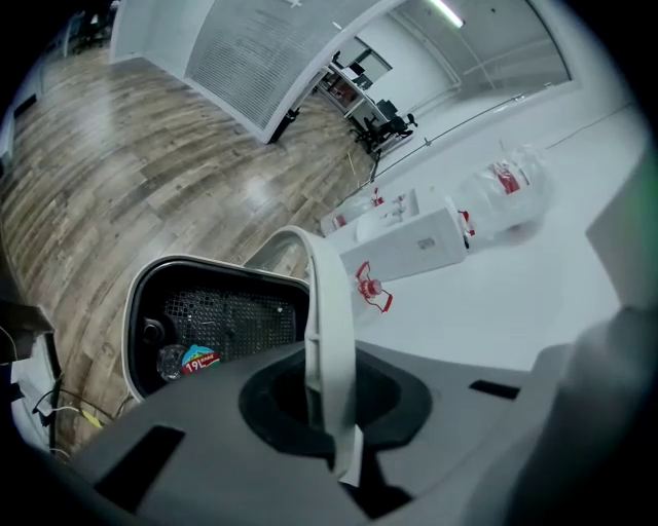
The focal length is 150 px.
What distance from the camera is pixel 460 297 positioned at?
46.6 centimetres

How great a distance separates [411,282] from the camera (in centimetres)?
68.2

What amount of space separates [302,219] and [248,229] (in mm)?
425

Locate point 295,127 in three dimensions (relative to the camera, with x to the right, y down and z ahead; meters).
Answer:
(-0.377, -1.587, 1.485)

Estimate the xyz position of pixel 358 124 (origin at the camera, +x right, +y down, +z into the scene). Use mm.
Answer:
(760, -3384, 3063)

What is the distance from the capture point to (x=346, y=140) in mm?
2424

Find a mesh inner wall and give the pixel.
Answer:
(228, 317)

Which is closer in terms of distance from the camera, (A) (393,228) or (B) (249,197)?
(A) (393,228)

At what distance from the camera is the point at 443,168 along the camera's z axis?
735 mm

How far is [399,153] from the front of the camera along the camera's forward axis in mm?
2417

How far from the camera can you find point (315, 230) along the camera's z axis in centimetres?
118.3

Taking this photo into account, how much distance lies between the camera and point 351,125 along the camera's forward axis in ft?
9.94

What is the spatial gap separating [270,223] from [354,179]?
1.55 m

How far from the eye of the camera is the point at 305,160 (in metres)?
1.40

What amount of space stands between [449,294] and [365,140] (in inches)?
147.53

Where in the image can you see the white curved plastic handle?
(327, 307)

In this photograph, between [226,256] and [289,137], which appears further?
[289,137]

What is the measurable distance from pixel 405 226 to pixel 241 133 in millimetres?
1433

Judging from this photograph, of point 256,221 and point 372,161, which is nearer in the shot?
point 256,221
